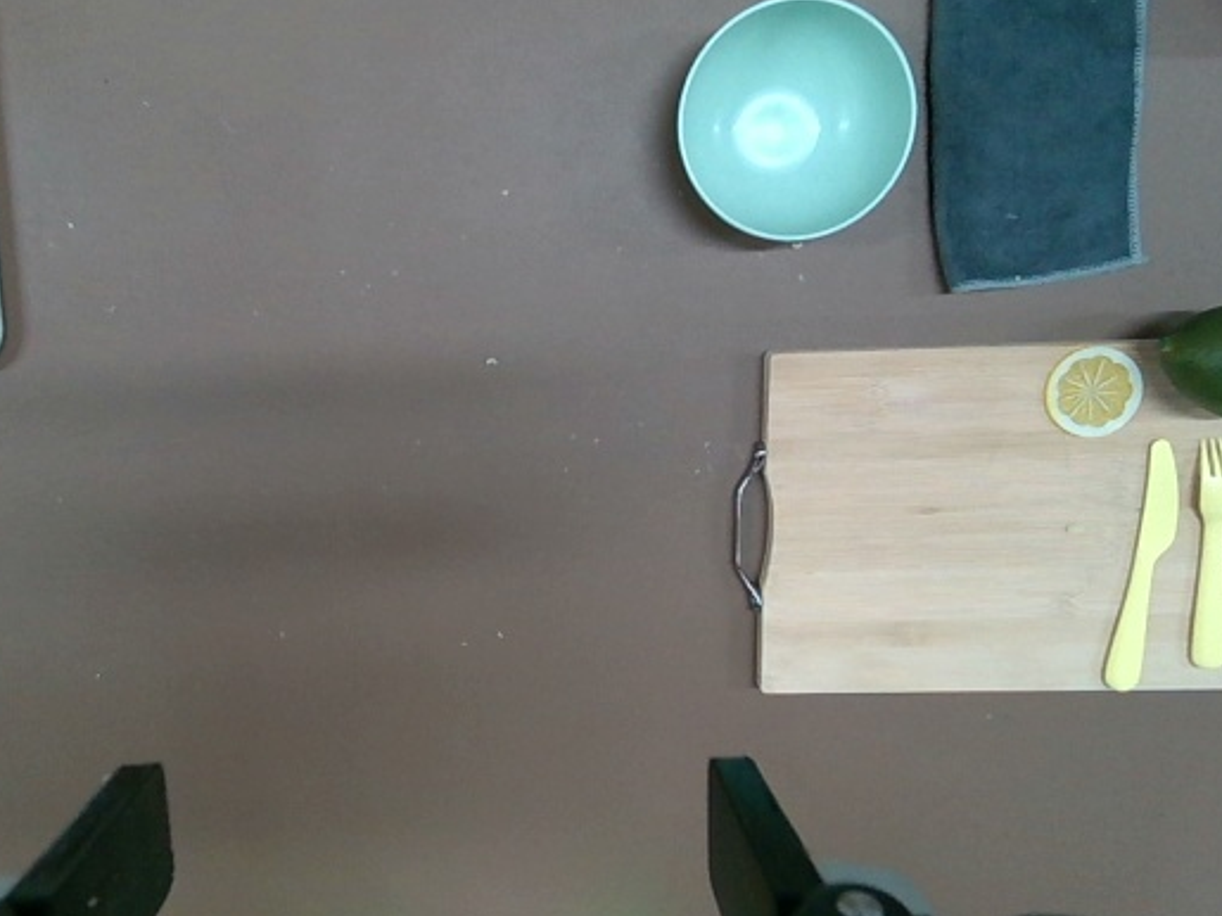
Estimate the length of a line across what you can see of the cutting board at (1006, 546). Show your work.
Actual span ≈ 23.7 cm
Edges: (1005, 348), (1008, 690)
Span in the image = √((1008 - 1005)² + (690 - 348)²) = 342 px
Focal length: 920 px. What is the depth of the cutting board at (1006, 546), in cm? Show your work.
Distance = focal length · actual span / span in the image = 920 · 23.7 / 342 = 63.8 cm
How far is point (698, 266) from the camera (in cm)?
59.0
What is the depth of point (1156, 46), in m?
0.547
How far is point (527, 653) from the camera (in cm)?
65.2
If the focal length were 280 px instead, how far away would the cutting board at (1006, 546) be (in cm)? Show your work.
Distance = focal length · actual span / span in the image = 280 · 23.7 / 342 = 19.4 cm
